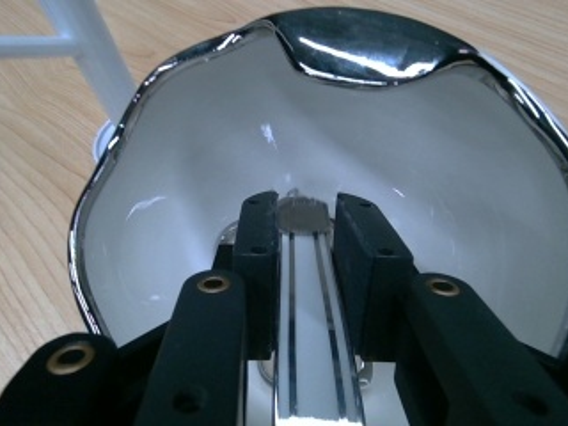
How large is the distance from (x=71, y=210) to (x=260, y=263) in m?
0.18

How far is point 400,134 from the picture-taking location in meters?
0.13

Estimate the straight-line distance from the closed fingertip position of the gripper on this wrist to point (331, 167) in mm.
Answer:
48

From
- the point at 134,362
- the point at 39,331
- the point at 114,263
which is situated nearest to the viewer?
the point at 134,362

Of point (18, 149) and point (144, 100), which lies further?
point (18, 149)

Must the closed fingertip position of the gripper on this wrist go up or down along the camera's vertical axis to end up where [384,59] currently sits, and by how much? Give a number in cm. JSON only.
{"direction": "up", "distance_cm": 4.1}

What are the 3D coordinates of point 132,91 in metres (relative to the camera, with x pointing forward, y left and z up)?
(0.184, 0.073, 0.059)

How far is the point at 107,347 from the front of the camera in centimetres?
5.9

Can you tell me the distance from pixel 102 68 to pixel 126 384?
0.15 meters

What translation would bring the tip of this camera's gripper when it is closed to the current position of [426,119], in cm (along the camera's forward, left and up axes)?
(0.3, -3.6, 3.4)

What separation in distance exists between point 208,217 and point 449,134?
0.09 metres

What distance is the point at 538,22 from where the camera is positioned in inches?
10.25

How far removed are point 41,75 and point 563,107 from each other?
343 millimetres

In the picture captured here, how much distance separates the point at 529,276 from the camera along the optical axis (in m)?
0.10

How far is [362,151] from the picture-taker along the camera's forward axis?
146mm

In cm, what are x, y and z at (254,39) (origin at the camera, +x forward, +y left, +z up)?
(10.4, 0.8, 4.7)

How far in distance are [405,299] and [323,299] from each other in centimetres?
2.0

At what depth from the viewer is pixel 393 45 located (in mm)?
88

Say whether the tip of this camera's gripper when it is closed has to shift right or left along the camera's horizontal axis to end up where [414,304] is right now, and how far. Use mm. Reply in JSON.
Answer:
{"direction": "right", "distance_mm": 18}

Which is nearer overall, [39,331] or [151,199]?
[151,199]

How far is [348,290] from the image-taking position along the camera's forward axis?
0.09 metres

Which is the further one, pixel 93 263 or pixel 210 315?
pixel 93 263

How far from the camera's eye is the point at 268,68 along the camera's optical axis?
117 millimetres

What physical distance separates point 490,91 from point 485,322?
0.187 ft

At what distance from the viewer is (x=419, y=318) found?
0.07 meters

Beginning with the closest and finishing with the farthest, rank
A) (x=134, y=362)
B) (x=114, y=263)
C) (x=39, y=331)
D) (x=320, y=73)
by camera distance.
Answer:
(x=134, y=362) → (x=320, y=73) → (x=114, y=263) → (x=39, y=331)

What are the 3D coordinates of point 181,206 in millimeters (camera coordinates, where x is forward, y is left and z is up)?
(147, 39, 2)
